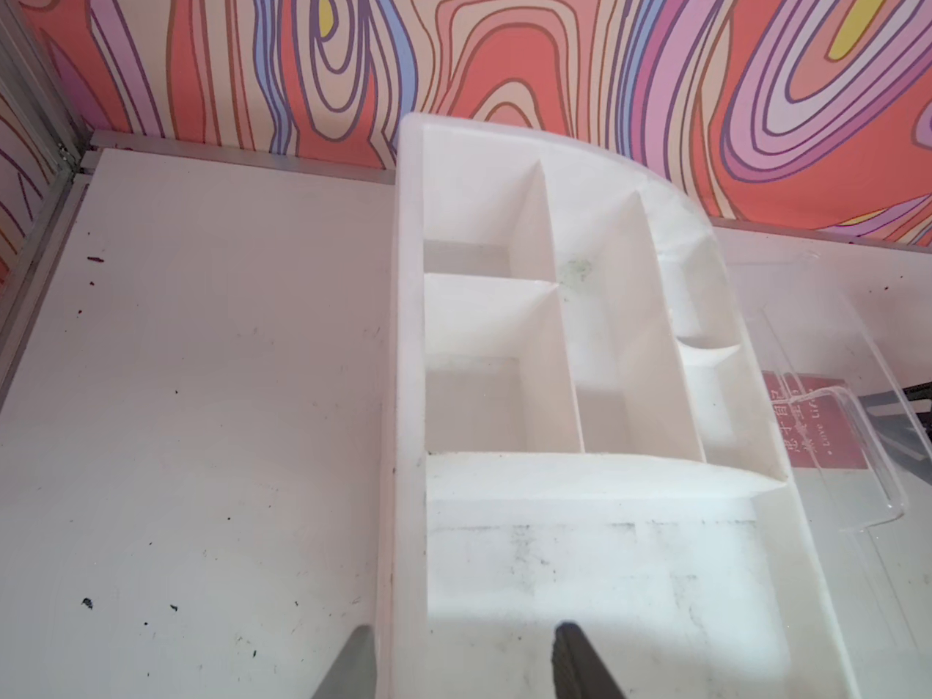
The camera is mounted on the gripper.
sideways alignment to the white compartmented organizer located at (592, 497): right: 0.052 meters
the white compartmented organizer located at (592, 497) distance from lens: 0.204 meters
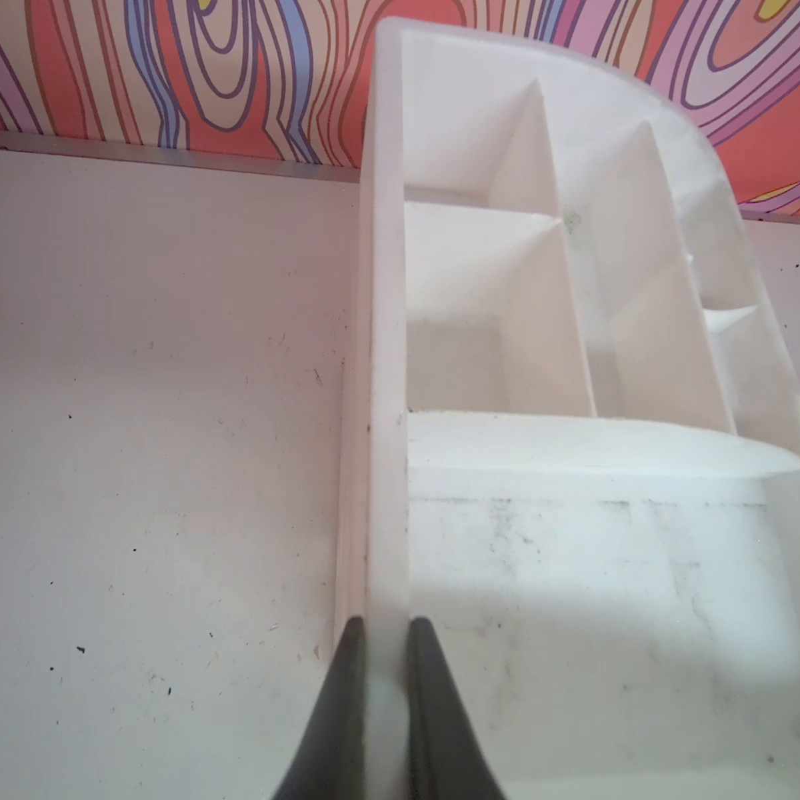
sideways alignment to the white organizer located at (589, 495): right: 0.078 meters
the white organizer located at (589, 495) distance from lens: 0.171 meters
